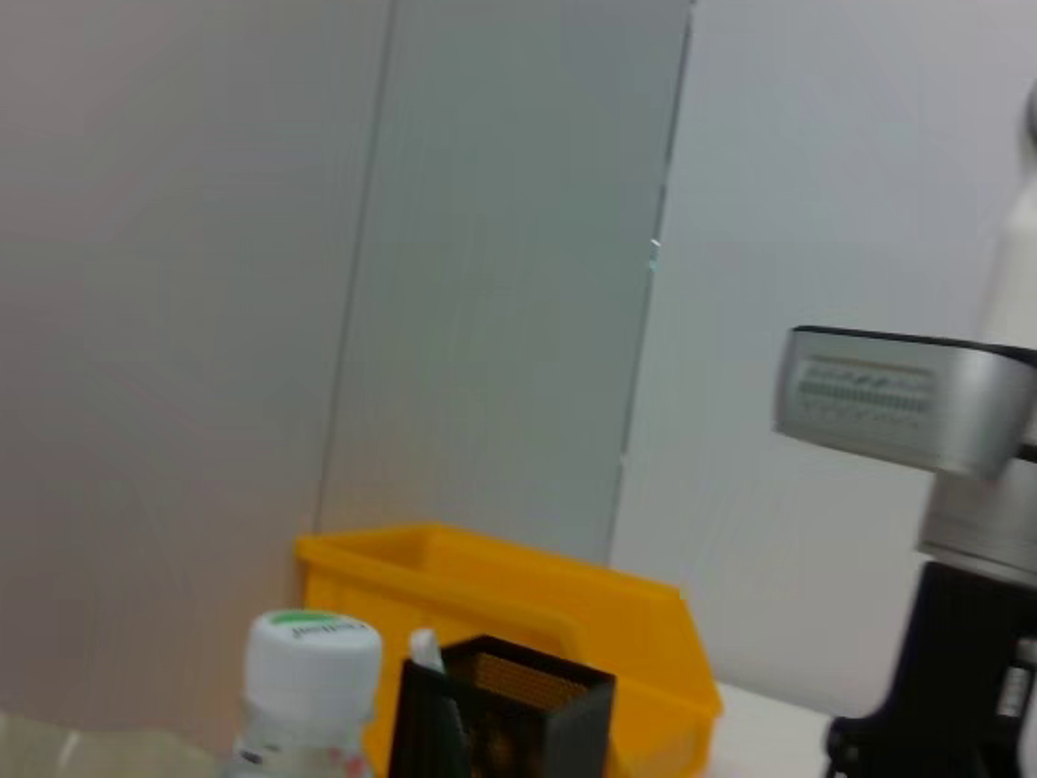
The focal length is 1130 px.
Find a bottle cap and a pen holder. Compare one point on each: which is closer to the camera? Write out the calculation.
Bottle cap: at (311, 665), depth ≈ 25.5 cm
Pen holder: at (505, 715), depth ≈ 46.9 cm
Comparison: 25.5 < 46.9
Closer: bottle cap
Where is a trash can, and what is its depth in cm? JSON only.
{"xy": [591, 603], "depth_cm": 70.2}
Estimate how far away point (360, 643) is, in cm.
26.6
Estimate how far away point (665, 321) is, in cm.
100.6
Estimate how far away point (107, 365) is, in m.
0.543
